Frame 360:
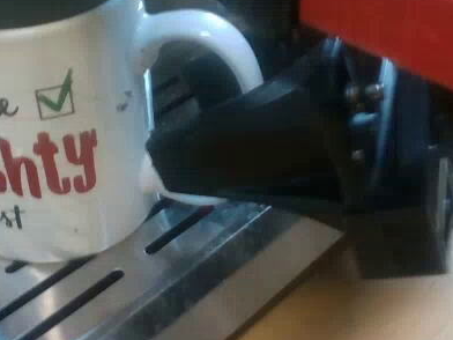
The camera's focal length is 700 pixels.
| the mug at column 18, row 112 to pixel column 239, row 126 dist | 0.067 metres. |
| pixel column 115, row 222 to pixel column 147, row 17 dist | 0.074 metres. |
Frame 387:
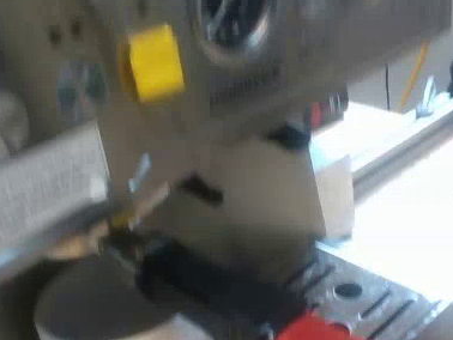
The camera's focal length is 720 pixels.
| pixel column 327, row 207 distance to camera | 0.624 metres. |
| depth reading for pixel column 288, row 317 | 0.248 metres. |
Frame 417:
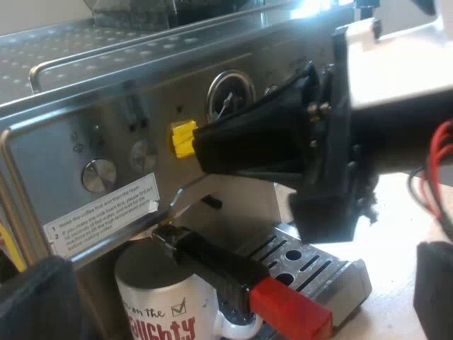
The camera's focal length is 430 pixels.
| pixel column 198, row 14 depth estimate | 0.332 metres. |
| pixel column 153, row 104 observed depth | 0.249 metres. |
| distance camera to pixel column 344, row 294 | 0.456 metres. |
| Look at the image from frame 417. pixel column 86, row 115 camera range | 0.220 metres. |
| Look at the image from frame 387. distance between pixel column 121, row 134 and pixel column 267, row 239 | 0.271 metres. |
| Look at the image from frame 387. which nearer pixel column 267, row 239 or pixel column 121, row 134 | Pixel column 121, row 134. |
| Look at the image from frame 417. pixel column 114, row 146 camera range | 0.236 metres. |
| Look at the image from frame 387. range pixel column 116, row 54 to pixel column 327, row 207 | 0.406 metres. |
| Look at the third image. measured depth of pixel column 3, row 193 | 0.204 metres. |
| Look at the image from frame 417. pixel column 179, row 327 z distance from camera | 0.351 metres. |
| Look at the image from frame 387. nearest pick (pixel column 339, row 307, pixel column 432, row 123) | Pixel column 339, row 307. |
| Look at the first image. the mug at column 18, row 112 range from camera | 0.212 metres. |
